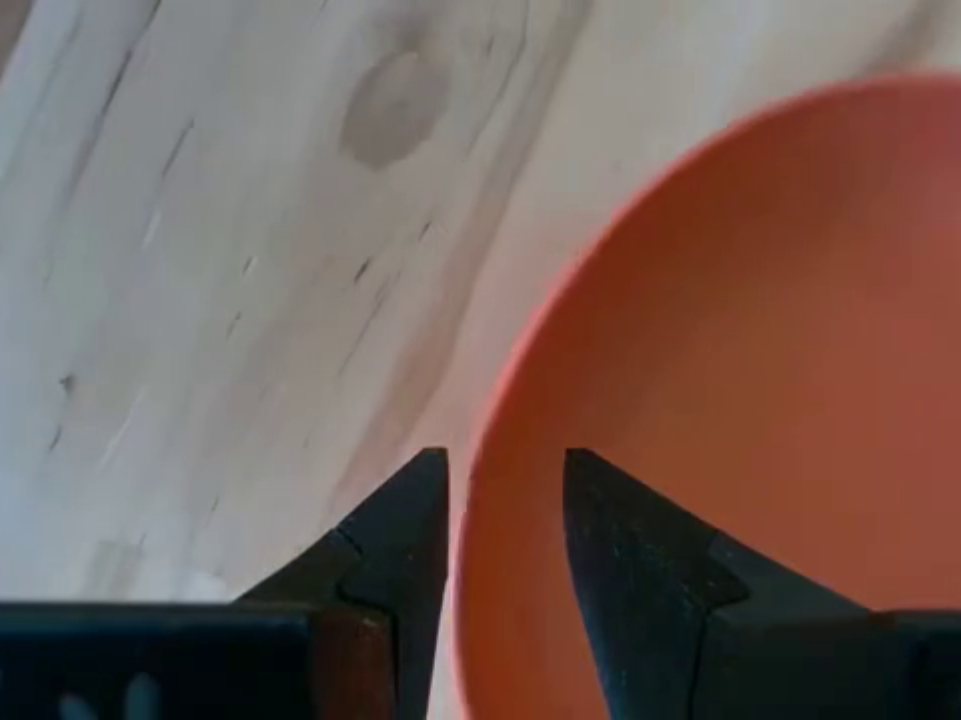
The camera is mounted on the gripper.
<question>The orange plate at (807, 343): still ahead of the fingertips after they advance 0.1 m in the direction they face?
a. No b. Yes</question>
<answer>a.</answer>
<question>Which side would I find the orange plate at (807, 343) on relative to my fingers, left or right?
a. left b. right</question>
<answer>b.</answer>
